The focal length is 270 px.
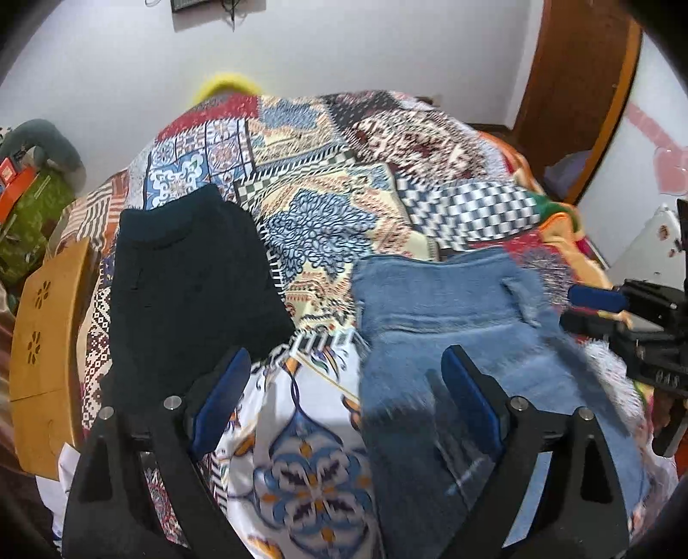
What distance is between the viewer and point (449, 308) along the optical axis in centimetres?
17.4

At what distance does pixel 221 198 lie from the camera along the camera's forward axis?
1.114ft

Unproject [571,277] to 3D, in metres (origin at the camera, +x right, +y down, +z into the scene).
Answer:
(0.330, 0.000, 0.281)

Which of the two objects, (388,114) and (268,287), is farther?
(388,114)

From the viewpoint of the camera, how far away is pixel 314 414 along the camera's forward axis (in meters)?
0.158

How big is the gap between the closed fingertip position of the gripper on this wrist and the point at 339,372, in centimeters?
5.6

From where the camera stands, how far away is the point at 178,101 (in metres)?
0.846

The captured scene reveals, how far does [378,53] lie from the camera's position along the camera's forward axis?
3.364 feet

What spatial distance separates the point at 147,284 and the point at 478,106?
2.218 meters

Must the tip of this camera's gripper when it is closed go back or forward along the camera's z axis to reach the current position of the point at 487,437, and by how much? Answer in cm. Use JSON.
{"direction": "back", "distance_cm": 6.8}

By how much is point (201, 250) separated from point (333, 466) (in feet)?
0.823

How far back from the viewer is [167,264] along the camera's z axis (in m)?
0.272

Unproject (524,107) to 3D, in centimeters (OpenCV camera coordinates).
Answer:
(144.6, -137.2, 142.1)

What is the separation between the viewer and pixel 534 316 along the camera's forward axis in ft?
0.558

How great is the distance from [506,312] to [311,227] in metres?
0.194

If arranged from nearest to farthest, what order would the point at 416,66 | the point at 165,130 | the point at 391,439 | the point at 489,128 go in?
the point at 391,439 < the point at 165,130 < the point at 416,66 < the point at 489,128

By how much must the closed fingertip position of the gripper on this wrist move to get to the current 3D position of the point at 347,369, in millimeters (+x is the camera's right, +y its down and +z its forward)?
(2, 30, 49)

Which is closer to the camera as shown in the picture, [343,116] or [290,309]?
[290,309]

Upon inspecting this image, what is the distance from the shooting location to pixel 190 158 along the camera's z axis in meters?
0.391

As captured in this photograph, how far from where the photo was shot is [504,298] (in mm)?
185

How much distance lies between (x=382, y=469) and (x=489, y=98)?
2295 millimetres

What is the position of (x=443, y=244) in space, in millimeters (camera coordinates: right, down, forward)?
(101, -34, 257)

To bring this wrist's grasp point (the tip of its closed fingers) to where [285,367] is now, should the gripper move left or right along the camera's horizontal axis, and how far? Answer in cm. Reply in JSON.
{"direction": "left", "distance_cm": 4.0}

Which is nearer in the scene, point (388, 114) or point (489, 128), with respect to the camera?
point (388, 114)

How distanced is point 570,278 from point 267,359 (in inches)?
15.87

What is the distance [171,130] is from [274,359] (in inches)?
21.23

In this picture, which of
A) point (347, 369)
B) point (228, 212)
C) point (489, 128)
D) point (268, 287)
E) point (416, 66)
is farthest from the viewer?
point (489, 128)
